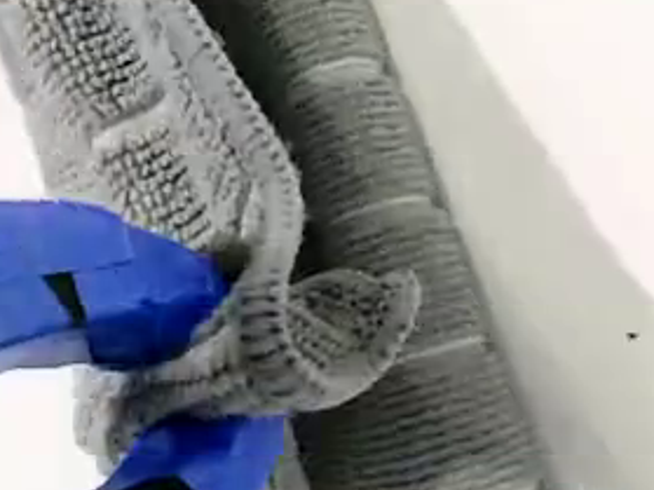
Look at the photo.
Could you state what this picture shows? The picture shows blue gripper fingers grasping grey textured fabric above a pale surface.
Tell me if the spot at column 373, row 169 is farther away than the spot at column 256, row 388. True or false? true
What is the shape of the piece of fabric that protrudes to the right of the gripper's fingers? It is a curled flap with a rounded outer edge.
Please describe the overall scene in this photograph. A gripper with blue-covered fingers is pinching a piece of grey, textured, knit-like fabric, part of which curls outward in a fold. Beside and beneath it lies more grey material with closely spaced ridges and paler bands across it. The surrounding surface is pale, with a soft grey shadow falling to the right.
